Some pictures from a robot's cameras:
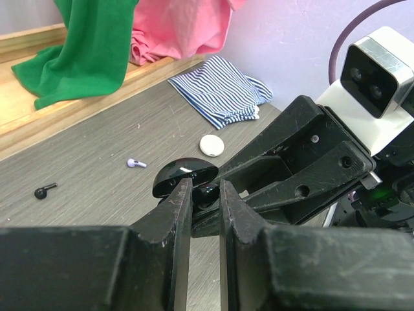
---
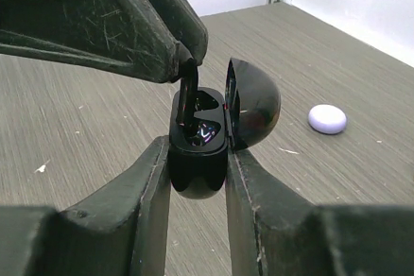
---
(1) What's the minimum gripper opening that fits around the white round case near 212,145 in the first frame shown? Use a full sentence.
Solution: The span of the white round case near 212,145 in the first frame shown from edge to edge is 5.0 centimetres.
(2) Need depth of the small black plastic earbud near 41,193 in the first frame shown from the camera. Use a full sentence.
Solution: The estimated depth of the small black plastic earbud near 41,193 in the first frame shown from the camera is 36.3 centimetres.
